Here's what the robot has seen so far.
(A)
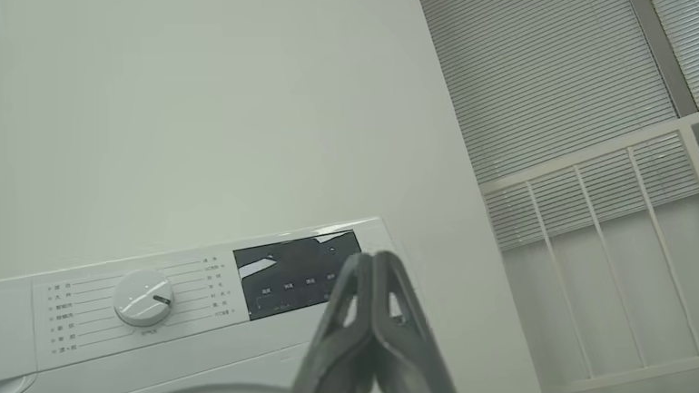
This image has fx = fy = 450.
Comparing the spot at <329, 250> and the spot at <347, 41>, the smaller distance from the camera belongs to the spot at <329, 250>.
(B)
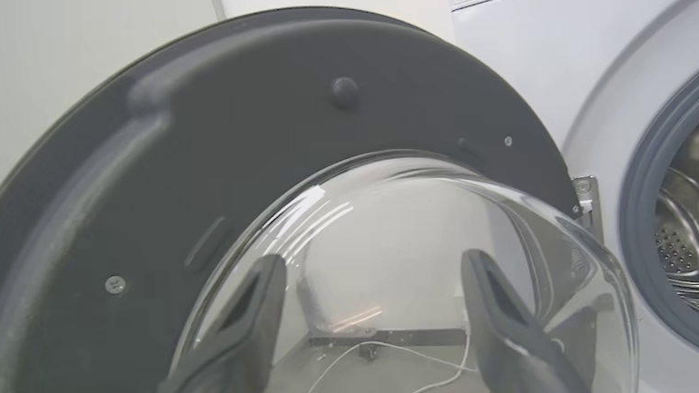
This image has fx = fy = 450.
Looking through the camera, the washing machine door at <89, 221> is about 0.2 meters away.
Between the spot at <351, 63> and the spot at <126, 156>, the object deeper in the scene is the spot at <351, 63>.
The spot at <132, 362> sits 0.2 meters from the camera.
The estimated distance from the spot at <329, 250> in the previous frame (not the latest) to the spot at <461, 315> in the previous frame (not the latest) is 0.8 meters.
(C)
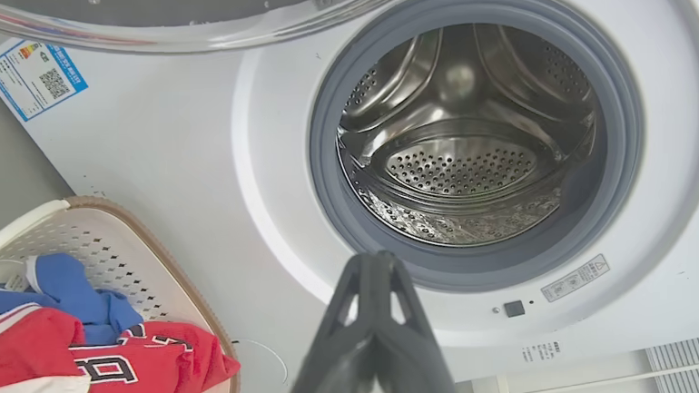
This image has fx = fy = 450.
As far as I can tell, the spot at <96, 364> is 0.4 meters from the camera.
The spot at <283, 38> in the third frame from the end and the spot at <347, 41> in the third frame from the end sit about 0.2 meters from each other.
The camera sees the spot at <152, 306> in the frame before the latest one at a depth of 0.2 meters.
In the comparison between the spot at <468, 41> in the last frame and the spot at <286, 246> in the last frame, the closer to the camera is the spot at <286, 246> in the last frame.
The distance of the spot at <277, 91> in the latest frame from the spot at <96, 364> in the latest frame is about 0.3 meters.
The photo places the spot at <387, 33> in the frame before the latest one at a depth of 0.3 meters.
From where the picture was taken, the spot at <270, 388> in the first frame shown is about 0.5 meters away.
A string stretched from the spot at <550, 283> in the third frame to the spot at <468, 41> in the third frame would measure 0.4 meters.
